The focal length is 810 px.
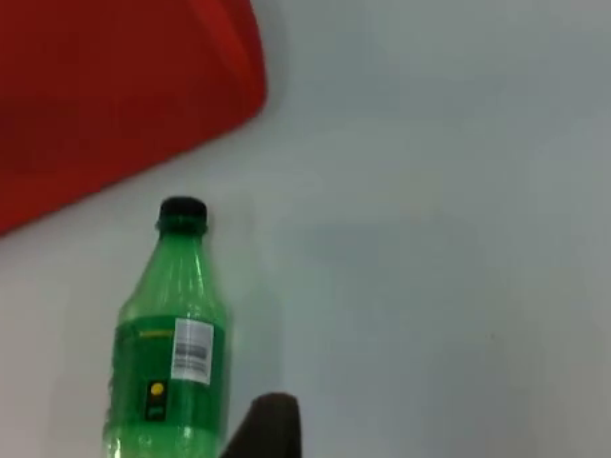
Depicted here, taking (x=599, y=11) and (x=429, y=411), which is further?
(x=599, y=11)

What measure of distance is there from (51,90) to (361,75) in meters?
0.227

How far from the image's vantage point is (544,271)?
0.488m

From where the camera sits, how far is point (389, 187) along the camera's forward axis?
0.530m

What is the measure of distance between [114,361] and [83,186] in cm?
15.4

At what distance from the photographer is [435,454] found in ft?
1.469

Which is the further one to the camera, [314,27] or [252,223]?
[314,27]

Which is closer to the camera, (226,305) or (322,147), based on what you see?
(226,305)

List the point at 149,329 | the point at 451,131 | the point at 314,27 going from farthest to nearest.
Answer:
the point at 314,27 > the point at 451,131 > the point at 149,329

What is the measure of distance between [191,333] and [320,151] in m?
0.169

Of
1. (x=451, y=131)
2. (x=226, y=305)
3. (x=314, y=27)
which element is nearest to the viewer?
(x=226, y=305)

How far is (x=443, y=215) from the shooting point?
0.515 m

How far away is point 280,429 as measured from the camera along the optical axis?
0.334ft

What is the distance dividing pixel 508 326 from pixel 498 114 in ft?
0.501

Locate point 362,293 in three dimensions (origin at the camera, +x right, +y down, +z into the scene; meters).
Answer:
(0.035, 0.039, 0.498)

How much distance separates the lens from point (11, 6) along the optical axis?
0.653m

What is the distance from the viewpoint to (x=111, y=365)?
1.640 feet

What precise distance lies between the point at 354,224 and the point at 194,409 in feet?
0.529

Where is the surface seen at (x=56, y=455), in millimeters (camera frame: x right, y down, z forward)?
(-143, 131, 479)

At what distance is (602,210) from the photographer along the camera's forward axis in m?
0.501

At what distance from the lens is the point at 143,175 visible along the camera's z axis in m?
0.562

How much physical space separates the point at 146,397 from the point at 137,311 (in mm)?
50

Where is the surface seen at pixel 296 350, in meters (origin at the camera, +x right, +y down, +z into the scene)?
(-0.006, 0.073, 0.487)
